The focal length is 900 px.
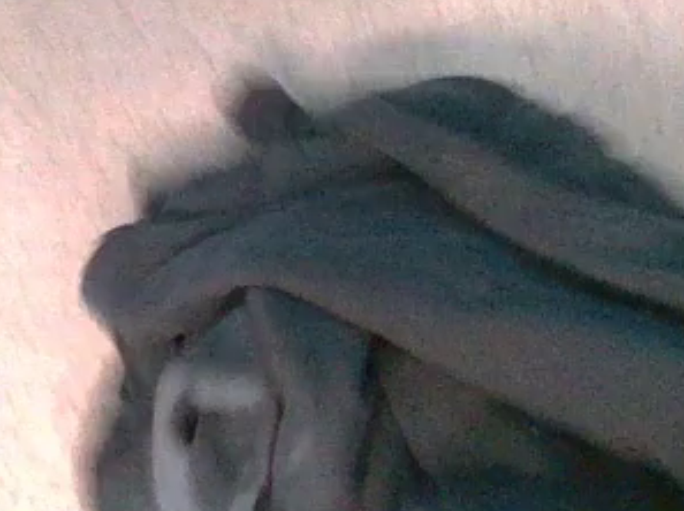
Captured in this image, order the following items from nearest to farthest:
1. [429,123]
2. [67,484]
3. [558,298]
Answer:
[558,298]
[429,123]
[67,484]

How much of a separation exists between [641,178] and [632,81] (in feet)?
0.134

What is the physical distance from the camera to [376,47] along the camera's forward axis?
1.372 feet

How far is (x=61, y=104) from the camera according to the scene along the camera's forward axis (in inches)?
18.44

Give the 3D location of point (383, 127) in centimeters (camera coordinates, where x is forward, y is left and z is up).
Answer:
(35.9, -1.5, 5.0)

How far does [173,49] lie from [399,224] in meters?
0.183

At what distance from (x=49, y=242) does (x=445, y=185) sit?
219 millimetres

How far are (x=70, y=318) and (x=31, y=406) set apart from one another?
0.159 feet

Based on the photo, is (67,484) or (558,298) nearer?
(558,298)

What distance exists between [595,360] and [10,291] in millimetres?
299

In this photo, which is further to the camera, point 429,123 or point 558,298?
point 429,123

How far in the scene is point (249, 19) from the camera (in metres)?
0.442

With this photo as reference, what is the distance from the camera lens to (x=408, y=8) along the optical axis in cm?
41.7

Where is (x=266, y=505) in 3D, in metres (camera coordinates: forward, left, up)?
(0.310, 0.027, -0.086)

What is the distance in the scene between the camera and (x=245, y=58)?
17.26 inches

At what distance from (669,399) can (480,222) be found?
0.088 meters

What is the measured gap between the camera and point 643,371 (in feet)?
0.932

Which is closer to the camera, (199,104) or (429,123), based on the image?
(429,123)

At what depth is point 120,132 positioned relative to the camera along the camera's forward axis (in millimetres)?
452

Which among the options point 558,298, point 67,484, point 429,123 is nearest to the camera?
point 558,298

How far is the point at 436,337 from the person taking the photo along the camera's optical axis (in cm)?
30.0

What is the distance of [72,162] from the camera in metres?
0.458

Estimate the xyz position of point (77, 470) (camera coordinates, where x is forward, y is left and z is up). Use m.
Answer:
(0.420, 0.127, -0.104)
